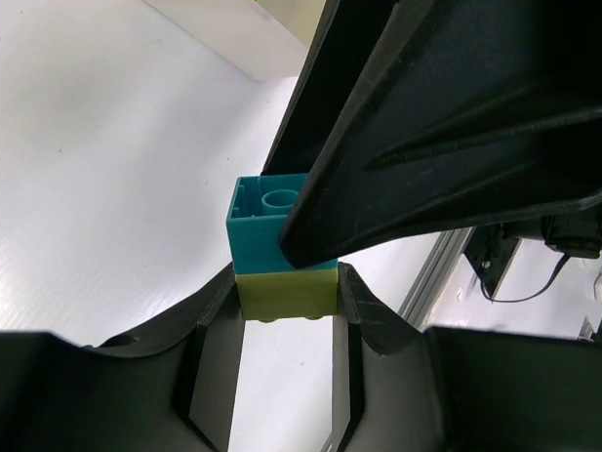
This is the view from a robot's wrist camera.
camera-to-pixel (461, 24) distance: 6.7 centimeters.
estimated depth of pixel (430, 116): 8.1 centimeters.
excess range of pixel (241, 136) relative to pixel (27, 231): 7.6 centimeters.
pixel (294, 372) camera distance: 35.4 centimeters.
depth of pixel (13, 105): 21.3 centimeters.
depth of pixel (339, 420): 9.3 centimeters.
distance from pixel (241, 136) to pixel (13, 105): 14.4 centimeters.
